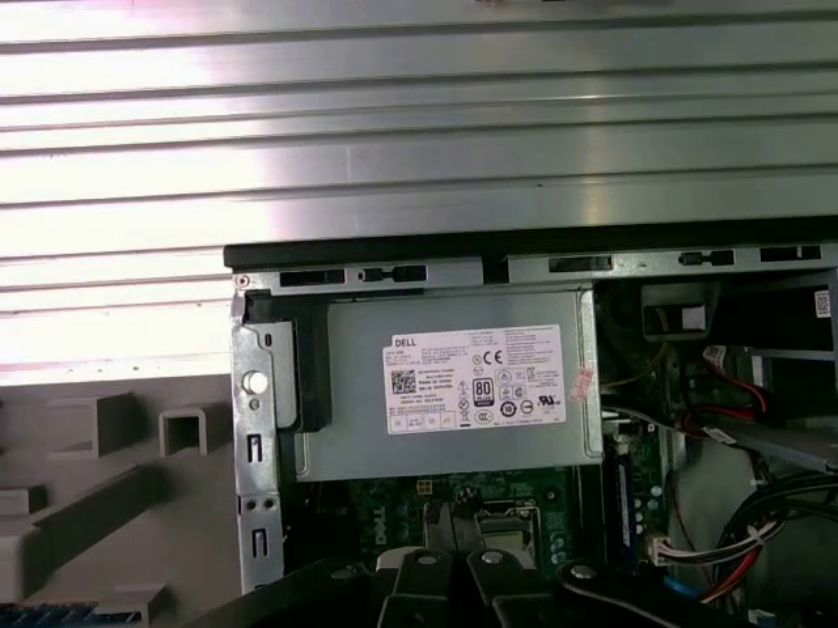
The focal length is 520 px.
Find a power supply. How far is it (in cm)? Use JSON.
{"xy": [445, 391], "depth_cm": 22.3}
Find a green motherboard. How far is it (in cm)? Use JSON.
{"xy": [393, 517], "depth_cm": 36.0}
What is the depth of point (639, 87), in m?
0.391
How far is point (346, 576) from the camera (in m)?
0.104
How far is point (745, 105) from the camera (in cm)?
39.3
